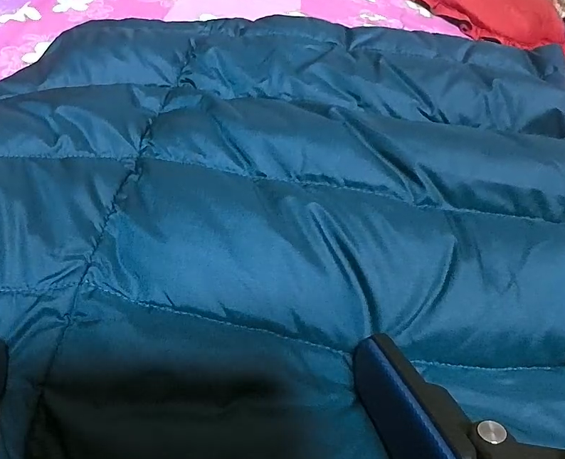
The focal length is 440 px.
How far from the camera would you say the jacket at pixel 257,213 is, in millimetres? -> 124mm
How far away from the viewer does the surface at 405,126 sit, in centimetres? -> 15.4cm
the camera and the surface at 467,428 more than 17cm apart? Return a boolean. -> False
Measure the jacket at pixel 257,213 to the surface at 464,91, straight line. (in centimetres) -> 11.4cm
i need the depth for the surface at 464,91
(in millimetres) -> 173mm
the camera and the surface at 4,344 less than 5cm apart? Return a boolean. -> False
